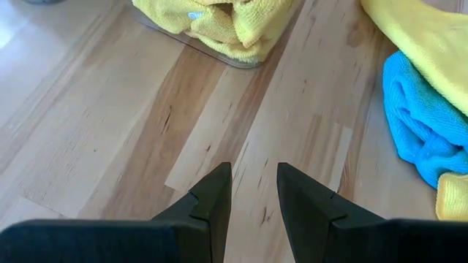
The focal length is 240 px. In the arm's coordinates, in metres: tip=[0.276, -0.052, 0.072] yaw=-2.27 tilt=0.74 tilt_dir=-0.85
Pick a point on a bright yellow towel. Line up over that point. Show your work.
Bright yellow towel: at (452, 191)
Spot straight below the gripper: (236, 196)
Gap right in the image ~ 0.171 m
Gap up in the image ~ 0.004 m
Image right, in the arm's axes = (cos(yaw), sin(yaw)) = (cos(-2.27), sin(-2.27)) = (-0.644, -0.765)
Image up, in the arm's axes = (-sin(yaw), cos(yaw)) = (0.765, -0.644)
Move = gap right * image right + gap up * image up = 0.171 * (-0.644, -0.765) + 0.004 * (0.765, -0.644) = (-0.107, -0.133) m
New position = tip + move = (0.276, -0.052) + (-0.107, -0.133) = (0.169, -0.185) m
Distance to move = sqrt((-0.107)**2 + (-0.133)**2) = 0.171 m
Lined up before moving (within 0.02 m)? 0.171 >= 0.02, so no
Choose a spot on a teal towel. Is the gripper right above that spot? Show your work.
Teal towel: at (428, 123)
Spot straight below the gripper: (236, 196)
Gap right in the image ~ 0.153 m
Gap up in the image ~ 0.056 m
Image right, in the arm's axes = (cos(yaw), sin(yaw)) = (cos(-2.27), sin(-2.27)) = (-0.644, -0.765)
Image up, in the arm's axes = (-sin(yaw), cos(yaw)) = (0.765, -0.644)
Move = gap right * image right + gap up * image up = 0.153 * (-0.644, -0.765) + 0.056 * (0.765, -0.644) = (-0.056, -0.153) m
New position = tip + move = (0.276, -0.052) + (-0.056, -0.153) = (0.220, -0.205) m
Distance to move = sqrt((-0.056)**2 + (-0.153)**2) = 0.163 m
Lined up (within 0.02 m)? 0.163 >= 0.02, so no
